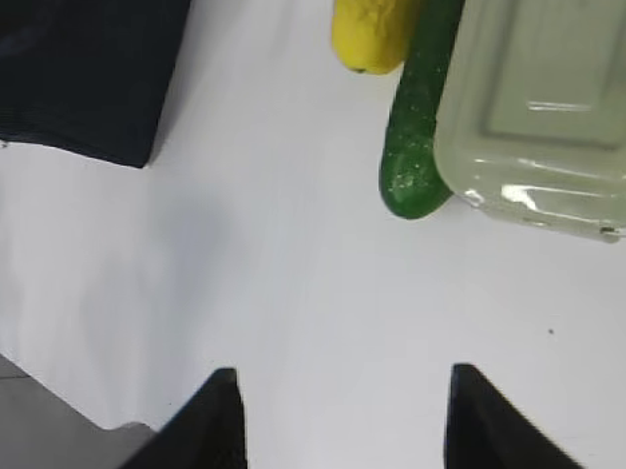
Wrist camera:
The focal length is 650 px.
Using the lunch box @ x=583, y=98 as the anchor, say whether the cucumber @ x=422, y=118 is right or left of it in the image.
Left
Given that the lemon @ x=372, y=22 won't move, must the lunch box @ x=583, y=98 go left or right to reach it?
Left
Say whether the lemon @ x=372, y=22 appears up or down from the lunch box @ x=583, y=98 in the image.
Up
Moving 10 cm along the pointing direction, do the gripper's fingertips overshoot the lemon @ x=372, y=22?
No
